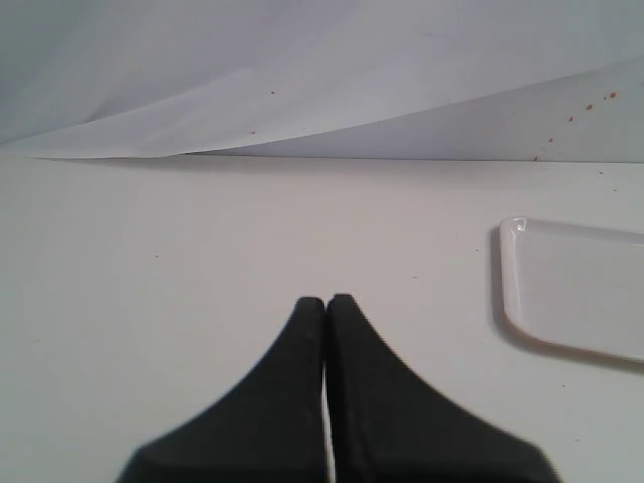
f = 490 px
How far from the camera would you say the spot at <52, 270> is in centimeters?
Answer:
Roughly 46.3 centimeters.
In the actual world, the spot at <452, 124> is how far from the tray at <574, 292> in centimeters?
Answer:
Roughly 29.2 centimeters.
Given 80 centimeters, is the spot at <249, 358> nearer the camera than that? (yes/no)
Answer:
Yes.
